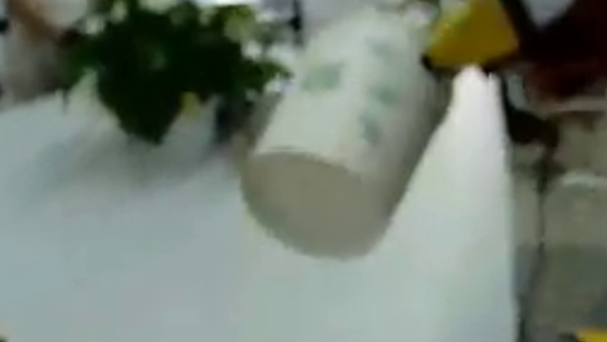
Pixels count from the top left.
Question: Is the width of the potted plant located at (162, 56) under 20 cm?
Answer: no

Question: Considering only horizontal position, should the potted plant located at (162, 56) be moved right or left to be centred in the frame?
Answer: right

